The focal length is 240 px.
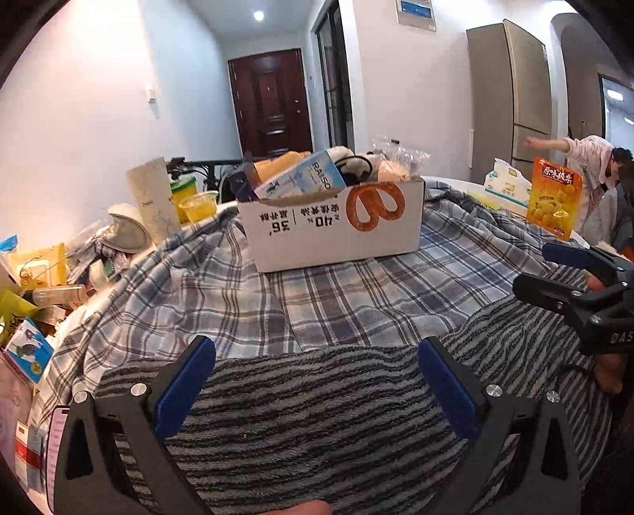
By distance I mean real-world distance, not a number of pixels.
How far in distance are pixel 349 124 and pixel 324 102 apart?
0.76 meters

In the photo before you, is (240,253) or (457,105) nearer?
(240,253)

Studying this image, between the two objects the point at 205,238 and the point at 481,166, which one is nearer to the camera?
the point at 205,238

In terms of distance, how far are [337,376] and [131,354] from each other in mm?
228

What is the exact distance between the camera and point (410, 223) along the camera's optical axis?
274 mm

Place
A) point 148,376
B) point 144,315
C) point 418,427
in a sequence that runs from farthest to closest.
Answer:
point 144,315, point 148,376, point 418,427

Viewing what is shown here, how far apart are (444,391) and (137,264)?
0.42 m

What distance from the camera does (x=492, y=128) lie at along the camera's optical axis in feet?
3.94

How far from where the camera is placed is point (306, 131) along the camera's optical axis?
12.039 feet

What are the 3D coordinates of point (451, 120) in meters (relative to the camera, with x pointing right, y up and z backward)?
(1.020, 1.115, -1.382)

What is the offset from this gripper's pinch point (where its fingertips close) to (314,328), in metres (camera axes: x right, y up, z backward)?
(-0.002, -0.021, -0.090)

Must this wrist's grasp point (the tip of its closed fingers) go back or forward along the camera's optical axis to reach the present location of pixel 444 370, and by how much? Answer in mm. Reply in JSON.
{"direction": "back", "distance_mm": 49}

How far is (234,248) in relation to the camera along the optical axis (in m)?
0.34

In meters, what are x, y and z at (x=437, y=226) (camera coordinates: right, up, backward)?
(0.192, 0.065, -0.351)

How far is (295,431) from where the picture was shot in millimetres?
108

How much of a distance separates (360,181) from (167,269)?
28.5cm

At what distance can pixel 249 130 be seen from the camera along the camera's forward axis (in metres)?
3.50

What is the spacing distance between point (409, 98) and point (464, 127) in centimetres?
54.0

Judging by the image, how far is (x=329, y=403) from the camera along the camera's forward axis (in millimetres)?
117

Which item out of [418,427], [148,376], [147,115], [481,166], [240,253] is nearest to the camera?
[418,427]

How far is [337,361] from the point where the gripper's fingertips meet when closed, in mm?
25

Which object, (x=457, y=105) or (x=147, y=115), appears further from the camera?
(x=457, y=105)

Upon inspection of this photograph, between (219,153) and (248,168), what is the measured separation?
8.369ft

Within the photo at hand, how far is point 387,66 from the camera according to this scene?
3.760ft

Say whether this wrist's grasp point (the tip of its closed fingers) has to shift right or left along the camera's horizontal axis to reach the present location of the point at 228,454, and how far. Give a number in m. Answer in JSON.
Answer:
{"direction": "left", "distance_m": 0.048}

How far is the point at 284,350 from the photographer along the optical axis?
0.648ft

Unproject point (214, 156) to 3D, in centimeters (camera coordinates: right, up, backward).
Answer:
(-102.8, 112.3, -211.7)
